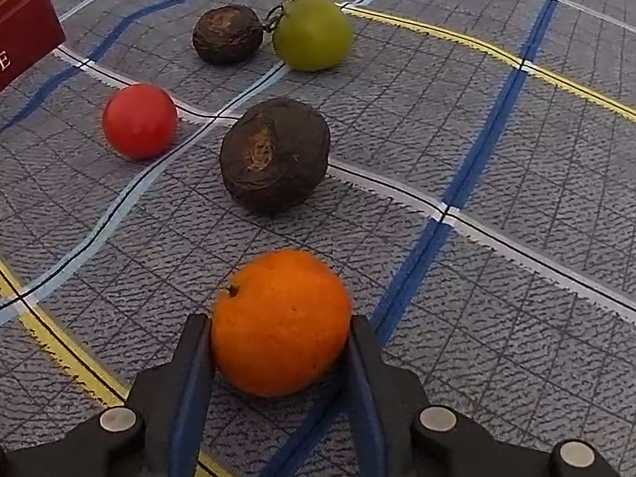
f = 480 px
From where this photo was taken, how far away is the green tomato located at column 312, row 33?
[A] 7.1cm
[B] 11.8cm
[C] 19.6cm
C
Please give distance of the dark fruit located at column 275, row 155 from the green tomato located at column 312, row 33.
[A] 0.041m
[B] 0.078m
B
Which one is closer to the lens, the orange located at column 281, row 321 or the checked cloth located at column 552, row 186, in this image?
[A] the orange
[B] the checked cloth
A
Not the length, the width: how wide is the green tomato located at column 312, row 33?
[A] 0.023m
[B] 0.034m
B
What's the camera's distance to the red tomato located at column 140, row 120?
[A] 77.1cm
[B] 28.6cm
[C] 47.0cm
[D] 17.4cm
D
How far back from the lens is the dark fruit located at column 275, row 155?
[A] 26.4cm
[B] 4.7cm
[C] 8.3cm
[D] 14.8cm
D
